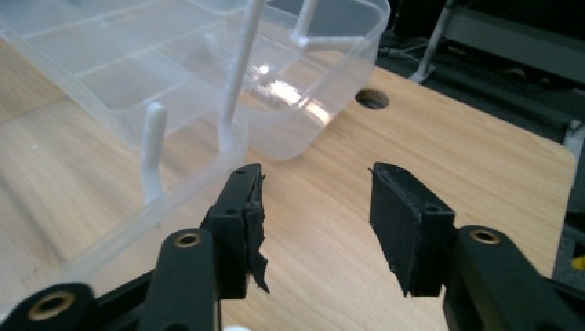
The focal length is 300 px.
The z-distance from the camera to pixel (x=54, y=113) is 365 millimeters.
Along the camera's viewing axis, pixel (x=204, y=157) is 330 millimeters out.
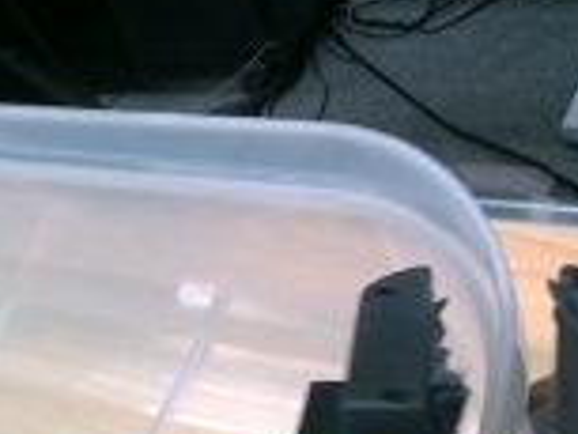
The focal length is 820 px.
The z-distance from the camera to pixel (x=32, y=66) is 1498 millimeters.
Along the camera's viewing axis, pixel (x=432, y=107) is 1467 millimeters out.
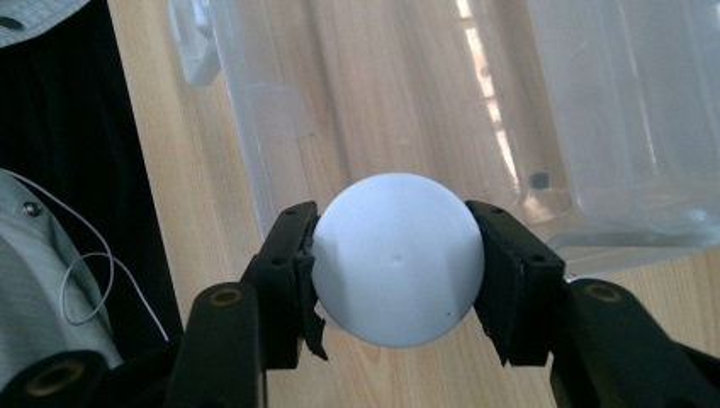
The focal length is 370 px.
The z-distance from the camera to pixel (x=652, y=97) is 238 millimeters.
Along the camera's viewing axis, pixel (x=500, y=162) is 238 millimeters out.
